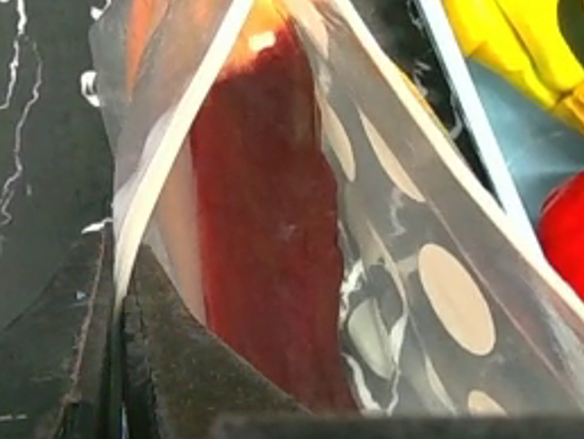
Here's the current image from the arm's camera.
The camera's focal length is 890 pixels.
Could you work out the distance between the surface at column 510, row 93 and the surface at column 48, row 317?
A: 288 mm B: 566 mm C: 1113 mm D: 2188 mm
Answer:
A
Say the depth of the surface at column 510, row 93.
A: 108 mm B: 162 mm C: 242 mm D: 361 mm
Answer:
D
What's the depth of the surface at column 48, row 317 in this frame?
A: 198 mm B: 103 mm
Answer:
B
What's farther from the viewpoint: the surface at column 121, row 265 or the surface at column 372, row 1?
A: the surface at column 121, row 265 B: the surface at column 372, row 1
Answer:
B
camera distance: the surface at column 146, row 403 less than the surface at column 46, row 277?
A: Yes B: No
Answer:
A
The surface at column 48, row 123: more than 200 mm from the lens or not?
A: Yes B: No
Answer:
A
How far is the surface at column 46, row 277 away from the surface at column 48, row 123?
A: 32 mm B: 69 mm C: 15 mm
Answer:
B
